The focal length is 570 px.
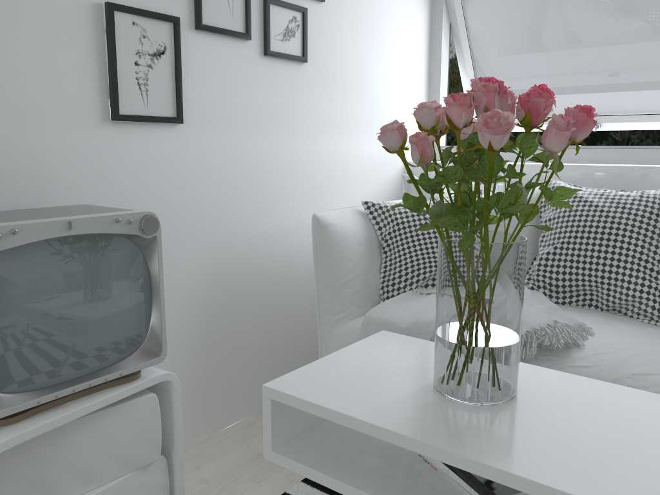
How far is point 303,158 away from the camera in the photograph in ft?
7.24

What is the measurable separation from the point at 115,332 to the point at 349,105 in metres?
1.52

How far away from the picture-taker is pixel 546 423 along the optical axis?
1.00 metres

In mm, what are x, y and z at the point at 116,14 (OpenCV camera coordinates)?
(-570, -624, 1530)

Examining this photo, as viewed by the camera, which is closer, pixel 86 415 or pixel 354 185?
pixel 86 415

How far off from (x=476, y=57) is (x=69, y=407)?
8.44ft

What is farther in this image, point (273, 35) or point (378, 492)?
point (273, 35)

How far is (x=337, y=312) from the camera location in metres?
1.99

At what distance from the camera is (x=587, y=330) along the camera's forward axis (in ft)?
5.37

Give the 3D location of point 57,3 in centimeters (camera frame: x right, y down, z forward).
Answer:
(-68, -60, 142)

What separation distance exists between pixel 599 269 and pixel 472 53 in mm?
1530

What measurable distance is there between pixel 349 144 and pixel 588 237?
1023 millimetres

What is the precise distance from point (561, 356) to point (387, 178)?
1350 millimetres

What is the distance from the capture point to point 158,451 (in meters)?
1.33

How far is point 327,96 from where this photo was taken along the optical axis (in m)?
2.28

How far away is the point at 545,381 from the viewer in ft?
3.85

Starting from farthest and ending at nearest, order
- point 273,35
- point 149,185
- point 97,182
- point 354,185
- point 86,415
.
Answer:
point 354,185
point 273,35
point 149,185
point 97,182
point 86,415

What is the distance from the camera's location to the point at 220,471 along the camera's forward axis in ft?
5.79

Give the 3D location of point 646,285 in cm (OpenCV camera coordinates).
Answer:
(97, 12, 175)

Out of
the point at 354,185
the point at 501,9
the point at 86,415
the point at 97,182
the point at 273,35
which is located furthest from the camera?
the point at 501,9

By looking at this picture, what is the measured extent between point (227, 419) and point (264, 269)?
21.6 inches

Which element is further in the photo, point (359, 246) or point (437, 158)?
point (437, 158)

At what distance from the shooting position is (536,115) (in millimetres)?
1013
